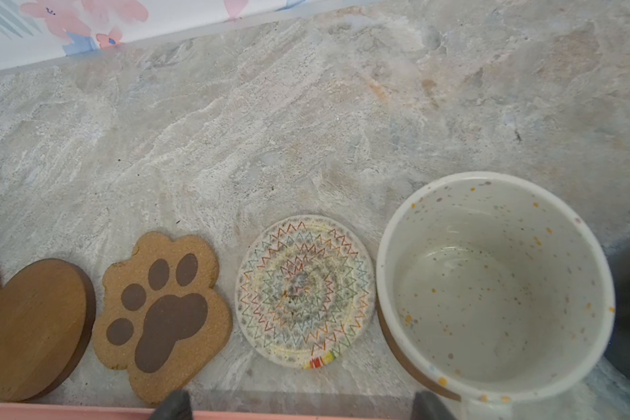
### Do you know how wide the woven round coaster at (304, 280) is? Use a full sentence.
The breadth of the woven round coaster at (304, 280) is about 101 millimetres.

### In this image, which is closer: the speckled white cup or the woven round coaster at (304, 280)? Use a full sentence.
Depth-wise, of the speckled white cup and the woven round coaster at (304, 280), the nearer is the speckled white cup.

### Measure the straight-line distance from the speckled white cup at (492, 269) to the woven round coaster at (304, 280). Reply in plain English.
Straight-line distance, the speckled white cup at (492, 269) to the woven round coaster at (304, 280): 127 millimetres.

